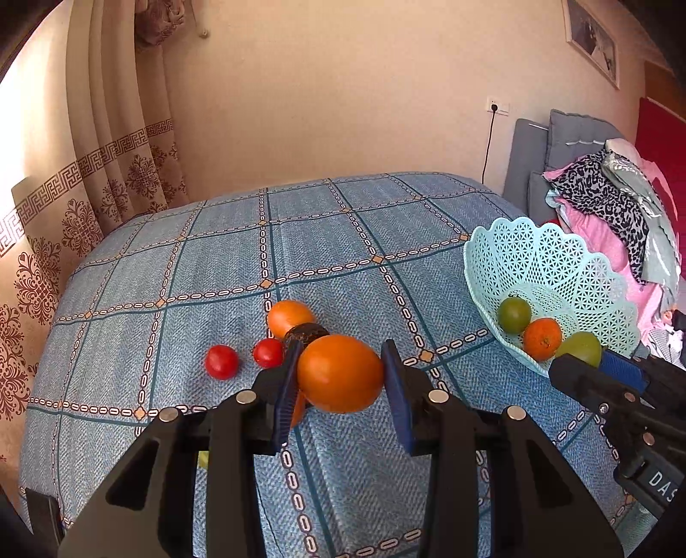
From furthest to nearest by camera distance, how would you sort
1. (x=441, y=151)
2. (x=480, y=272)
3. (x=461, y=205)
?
(x=441, y=151) > (x=461, y=205) > (x=480, y=272)

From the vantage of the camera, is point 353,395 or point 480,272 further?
point 480,272

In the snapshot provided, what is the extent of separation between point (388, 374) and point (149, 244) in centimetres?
40.5

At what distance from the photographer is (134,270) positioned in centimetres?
28.7

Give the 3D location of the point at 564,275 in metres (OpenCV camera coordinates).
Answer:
(0.277, -0.007, 0.237)

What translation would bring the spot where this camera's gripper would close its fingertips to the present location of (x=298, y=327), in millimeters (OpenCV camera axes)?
(-30, -1, 60)

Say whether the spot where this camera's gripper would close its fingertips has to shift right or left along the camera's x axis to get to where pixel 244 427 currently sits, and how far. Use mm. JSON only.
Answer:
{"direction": "left", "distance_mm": 28}

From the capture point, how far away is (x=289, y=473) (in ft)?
0.46

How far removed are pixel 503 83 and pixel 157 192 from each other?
5.414 ft

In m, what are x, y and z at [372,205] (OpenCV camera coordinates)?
(0.052, -0.121, 0.407)

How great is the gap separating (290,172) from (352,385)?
111.8cm

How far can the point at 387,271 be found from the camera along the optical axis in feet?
0.94

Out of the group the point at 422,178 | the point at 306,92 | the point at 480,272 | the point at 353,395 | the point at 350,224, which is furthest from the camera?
the point at 306,92

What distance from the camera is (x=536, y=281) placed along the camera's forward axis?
256 mm

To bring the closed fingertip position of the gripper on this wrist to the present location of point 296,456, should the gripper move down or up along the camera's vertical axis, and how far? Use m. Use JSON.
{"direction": "down", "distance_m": 0.085}

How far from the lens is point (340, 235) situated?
0.34 m

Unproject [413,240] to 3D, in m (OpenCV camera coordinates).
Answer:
(0.094, -0.054, 0.330)

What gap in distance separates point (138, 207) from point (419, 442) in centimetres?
87.7

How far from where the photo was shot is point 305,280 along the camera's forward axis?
27.8 cm

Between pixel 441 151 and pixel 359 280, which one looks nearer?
pixel 359 280

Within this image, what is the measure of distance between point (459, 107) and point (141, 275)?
1392 millimetres

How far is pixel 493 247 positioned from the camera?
26.3cm

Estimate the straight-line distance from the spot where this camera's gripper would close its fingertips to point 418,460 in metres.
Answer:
0.10

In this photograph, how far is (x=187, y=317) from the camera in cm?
23.6

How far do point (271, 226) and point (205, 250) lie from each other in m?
0.10

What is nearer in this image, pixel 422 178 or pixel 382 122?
pixel 422 178

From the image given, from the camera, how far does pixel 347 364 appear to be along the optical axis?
0.322 feet
